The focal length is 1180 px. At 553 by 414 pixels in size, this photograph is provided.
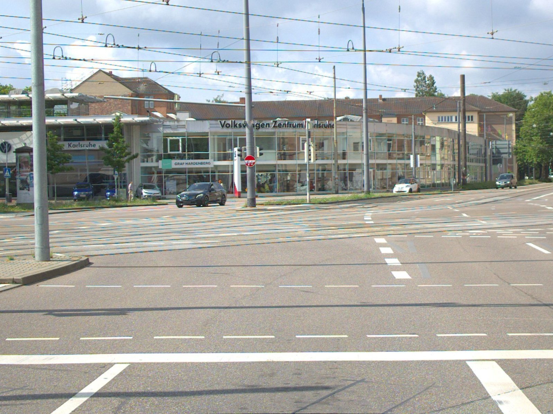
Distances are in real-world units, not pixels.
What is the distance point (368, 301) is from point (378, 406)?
7.44 meters

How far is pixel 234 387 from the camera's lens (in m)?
8.93

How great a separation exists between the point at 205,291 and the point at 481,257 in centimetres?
856

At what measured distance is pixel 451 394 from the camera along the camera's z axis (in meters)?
8.64

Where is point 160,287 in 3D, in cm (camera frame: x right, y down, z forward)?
(-170, 117, 1734)

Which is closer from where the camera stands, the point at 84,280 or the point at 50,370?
the point at 50,370

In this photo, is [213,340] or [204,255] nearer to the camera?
[213,340]

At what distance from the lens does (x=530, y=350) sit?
35.7 ft

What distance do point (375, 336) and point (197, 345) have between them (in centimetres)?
186

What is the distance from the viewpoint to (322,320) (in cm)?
1318

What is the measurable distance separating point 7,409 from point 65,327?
445cm

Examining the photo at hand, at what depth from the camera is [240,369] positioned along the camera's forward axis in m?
9.70

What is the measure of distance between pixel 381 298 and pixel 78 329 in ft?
16.3

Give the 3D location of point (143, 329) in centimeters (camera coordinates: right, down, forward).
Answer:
(-138, 126, 1227)

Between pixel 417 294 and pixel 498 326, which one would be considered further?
pixel 417 294

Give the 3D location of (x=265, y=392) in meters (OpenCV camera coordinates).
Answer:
(-0.08, 1.35, 8.68)

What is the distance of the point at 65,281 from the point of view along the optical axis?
715 inches

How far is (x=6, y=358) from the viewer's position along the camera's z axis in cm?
1030

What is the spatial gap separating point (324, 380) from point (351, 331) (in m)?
3.13

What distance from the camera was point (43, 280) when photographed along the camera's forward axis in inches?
704

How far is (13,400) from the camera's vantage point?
831 cm

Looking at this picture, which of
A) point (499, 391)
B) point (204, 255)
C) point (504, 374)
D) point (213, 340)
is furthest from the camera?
point (204, 255)

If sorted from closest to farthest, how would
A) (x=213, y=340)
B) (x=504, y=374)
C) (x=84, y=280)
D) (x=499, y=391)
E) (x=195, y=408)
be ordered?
(x=195, y=408), (x=499, y=391), (x=504, y=374), (x=213, y=340), (x=84, y=280)
